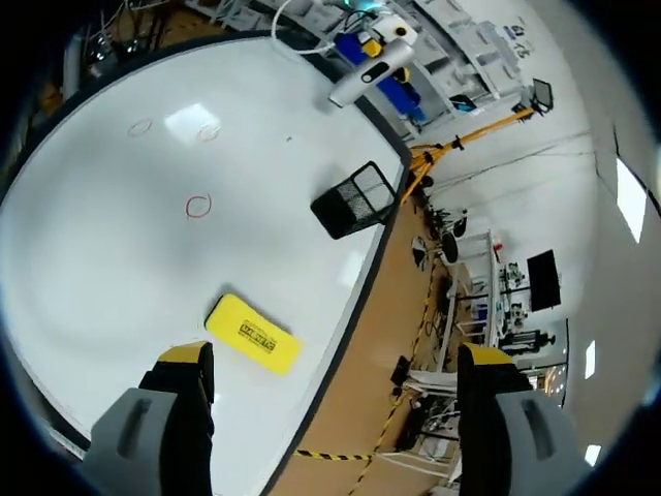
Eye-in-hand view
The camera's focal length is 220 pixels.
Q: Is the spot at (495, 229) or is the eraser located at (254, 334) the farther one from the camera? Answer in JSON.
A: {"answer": "spot at (495, 229)"}
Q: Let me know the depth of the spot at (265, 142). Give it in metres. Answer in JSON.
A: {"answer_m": 0.303}
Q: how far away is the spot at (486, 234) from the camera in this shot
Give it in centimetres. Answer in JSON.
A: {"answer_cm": 197.3}
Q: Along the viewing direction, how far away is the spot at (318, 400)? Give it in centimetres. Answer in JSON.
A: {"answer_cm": 26.9}
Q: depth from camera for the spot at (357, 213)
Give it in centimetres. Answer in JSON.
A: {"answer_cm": 29.3}
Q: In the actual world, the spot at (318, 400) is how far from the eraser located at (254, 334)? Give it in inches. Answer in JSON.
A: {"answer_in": 6.2}
